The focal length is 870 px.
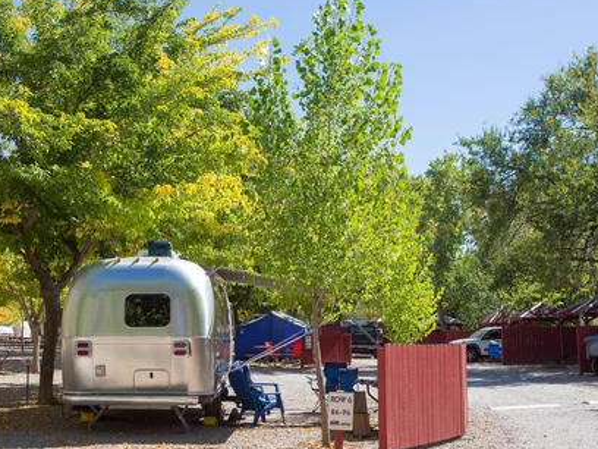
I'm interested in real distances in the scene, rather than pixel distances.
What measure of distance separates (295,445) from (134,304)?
287 cm

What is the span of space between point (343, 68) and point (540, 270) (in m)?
22.1

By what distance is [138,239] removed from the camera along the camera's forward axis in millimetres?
16472

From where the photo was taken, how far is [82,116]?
13.1 m

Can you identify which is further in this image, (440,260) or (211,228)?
(440,260)

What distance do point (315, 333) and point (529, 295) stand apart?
4204cm

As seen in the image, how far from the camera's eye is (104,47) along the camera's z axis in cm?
1428

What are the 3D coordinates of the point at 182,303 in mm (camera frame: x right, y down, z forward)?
(-1580, 1064, 11694)

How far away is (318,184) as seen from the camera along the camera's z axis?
10.5m

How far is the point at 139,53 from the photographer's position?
1494cm

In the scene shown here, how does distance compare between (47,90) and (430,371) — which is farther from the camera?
(47,90)

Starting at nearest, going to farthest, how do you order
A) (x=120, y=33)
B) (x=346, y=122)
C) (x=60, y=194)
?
1. (x=346, y=122)
2. (x=60, y=194)
3. (x=120, y=33)

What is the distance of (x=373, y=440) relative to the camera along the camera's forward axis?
11769mm

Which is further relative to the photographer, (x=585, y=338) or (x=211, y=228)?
(x=585, y=338)

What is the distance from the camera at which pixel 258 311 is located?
4032cm

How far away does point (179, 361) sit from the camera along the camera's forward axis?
11.7 meters

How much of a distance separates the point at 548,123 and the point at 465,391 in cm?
2181

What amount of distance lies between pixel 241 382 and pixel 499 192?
20.4 m

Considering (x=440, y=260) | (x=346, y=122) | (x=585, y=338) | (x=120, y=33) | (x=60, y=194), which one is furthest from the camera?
(x=440, y=260)

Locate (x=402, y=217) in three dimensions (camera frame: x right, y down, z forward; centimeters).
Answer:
(129, -8, 1097)

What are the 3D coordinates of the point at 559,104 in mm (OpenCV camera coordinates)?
(9681, -4462, 32913)

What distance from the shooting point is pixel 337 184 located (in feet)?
34.4

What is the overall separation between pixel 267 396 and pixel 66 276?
4.88 metres
